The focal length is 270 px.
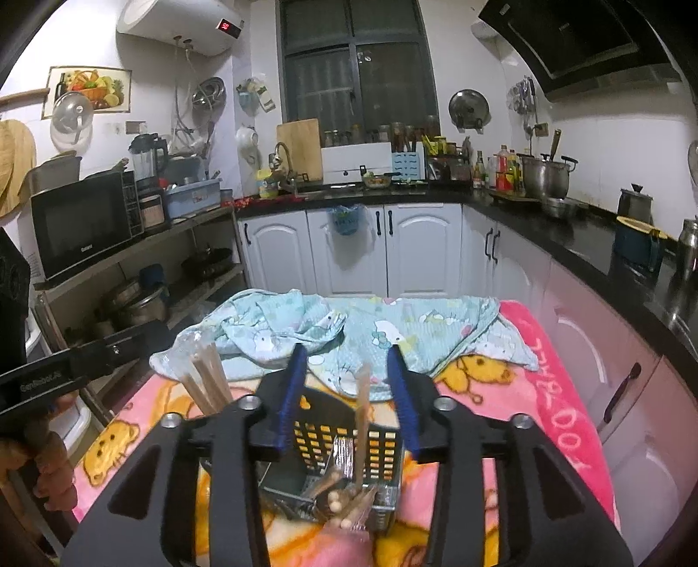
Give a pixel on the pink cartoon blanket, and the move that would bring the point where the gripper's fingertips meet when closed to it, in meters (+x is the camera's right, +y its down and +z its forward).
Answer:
(545,392), offset (0.312, 0.132, 0.183)

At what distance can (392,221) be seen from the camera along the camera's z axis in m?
1.333

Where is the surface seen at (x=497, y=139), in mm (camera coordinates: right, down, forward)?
(1056, -1028, 1450)

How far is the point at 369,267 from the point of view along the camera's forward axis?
1469 millimetres

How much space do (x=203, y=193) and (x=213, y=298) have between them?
0.559 meters

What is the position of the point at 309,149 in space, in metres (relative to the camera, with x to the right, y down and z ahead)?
(-0.259, -0.965, 1.712)

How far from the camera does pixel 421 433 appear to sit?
0.067 meters

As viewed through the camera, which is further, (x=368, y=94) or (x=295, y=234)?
(x=368, y=94)

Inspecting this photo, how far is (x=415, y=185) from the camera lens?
1.579 metres

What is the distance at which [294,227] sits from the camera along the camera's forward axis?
55.94 inches

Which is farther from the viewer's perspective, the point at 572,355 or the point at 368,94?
the point at 368,94

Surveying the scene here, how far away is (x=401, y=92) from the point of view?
5.070 feet

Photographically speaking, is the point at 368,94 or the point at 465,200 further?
the point at 368,94

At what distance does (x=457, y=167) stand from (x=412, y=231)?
2.154 ft

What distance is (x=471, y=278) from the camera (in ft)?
3.978

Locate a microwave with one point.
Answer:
[83,222]

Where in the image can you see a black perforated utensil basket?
(344,441)

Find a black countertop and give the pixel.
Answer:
(588, 244)

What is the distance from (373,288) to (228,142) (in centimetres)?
136.9

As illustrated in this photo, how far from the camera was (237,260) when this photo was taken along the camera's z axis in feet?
5.006

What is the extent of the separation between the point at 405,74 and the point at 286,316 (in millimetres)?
1949
